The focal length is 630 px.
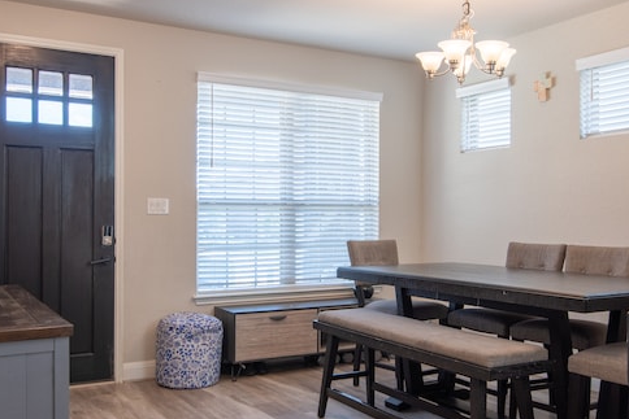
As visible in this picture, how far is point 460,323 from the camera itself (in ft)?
12.8

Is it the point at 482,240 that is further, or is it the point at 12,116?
the point at 482,240

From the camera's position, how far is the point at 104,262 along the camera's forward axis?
442cm

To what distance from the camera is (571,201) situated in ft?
14.9

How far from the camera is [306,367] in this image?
4920mm

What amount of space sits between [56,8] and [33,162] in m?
1.06

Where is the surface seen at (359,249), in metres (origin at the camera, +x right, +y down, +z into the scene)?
(0.32, 0.29, 4.47)

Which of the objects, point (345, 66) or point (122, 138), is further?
point (345, 66)

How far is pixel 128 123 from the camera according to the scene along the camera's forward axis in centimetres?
451

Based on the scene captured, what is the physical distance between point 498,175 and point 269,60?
2060mm

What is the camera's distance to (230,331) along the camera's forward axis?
454cm

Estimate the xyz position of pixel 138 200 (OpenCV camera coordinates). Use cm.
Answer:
(-128, -7, 455)

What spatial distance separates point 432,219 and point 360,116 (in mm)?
1156

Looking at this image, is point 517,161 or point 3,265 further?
point 517,161

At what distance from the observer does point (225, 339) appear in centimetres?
460

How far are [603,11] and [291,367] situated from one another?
11.1ft

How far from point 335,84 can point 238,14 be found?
4.19ft

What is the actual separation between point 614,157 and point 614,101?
38 centimetres

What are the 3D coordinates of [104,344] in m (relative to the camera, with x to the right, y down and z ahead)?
(-1.49, 0.96, 4.42)

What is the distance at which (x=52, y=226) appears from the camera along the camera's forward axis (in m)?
4.25

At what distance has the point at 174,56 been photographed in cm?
470
